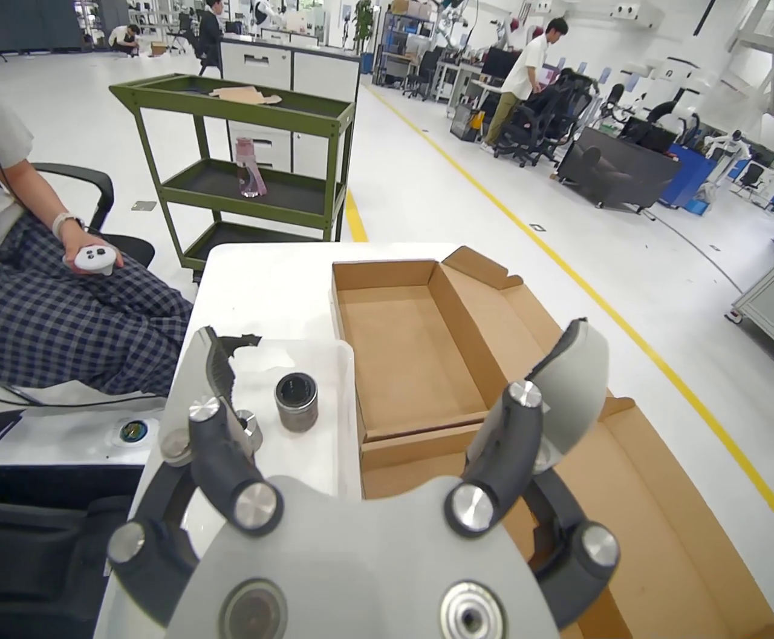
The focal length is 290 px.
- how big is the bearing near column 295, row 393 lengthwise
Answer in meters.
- Roughly 0.078 meters at its longest.
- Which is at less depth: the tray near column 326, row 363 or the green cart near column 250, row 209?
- The tray.
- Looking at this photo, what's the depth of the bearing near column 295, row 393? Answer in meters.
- Depth: 0.364 meters.
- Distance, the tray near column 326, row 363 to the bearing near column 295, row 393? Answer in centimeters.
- I'd say 5.4 centimeters.
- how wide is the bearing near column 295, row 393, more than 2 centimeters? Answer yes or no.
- Yes
